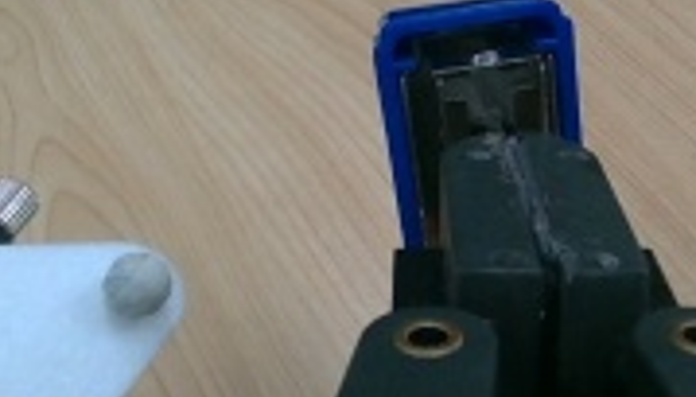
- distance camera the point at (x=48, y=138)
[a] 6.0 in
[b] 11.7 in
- [b]
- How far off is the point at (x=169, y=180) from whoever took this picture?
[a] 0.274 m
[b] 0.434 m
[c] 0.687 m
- [a]
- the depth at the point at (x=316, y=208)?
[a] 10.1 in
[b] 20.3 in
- [a]
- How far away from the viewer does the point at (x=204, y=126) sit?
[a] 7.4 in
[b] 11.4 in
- [b]
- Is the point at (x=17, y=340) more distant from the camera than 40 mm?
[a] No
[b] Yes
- [b]
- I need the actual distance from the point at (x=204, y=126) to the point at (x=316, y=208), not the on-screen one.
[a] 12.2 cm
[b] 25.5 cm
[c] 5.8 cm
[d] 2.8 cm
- [c]
